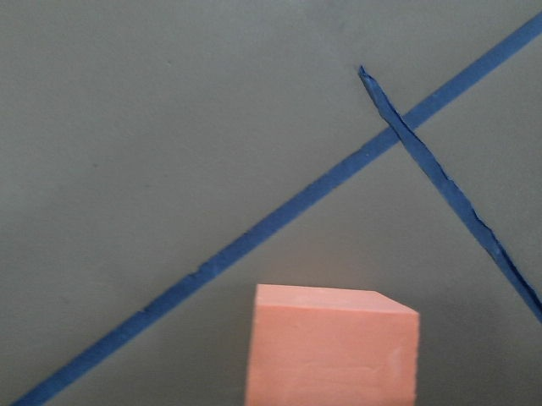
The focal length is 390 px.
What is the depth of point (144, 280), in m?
0.206
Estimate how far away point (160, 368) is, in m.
0.203
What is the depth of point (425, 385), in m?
0.205
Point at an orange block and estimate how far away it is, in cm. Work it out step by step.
Position in the image: (330, 347)
Endpoints: (251, 344), (416, 354)
Size in the image = √((416 − 251)² + (354 − 344)²) = 165 px
True size ≈ 6.1 cm
Distance = focal length × true size / size in the image = 390 × 6.1 / 165 = 14.4 cm
